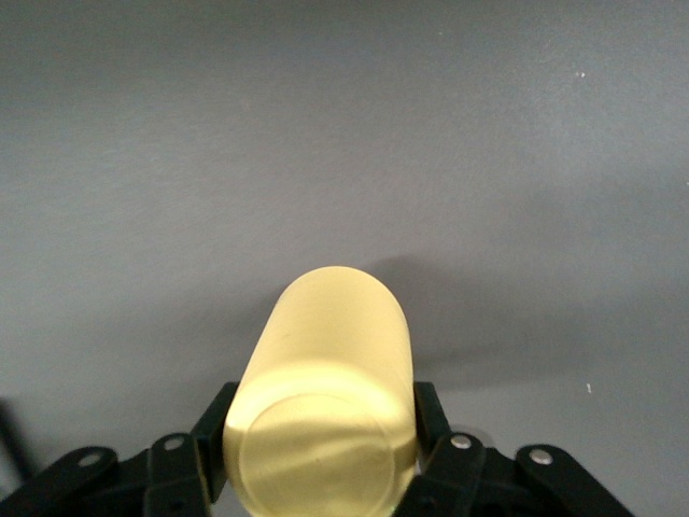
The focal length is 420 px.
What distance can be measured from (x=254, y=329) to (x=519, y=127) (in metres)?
0.190

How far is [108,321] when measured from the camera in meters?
0.259

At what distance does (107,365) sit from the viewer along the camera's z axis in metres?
0.265

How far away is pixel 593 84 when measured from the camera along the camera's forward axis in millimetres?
217

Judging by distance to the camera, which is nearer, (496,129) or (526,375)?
(496,129)

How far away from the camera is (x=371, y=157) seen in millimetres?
231

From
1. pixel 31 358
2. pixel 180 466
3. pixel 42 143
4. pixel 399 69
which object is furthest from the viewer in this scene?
pixel 31 358

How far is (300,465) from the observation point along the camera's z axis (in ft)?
0.375

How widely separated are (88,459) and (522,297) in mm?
215

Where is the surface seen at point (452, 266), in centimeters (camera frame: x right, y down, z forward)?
(6.0, 0.4, 23.8)

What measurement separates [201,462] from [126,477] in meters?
0.019

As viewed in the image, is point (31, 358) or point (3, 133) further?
point (31, 358)

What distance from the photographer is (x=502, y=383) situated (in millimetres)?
247

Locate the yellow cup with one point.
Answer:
(324, 367)

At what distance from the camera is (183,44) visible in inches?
9.01

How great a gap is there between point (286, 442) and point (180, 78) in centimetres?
20.8

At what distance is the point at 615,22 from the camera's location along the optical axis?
211 mm

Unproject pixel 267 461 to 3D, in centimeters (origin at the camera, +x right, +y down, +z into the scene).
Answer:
(-2.2, 5.6, 11.5)
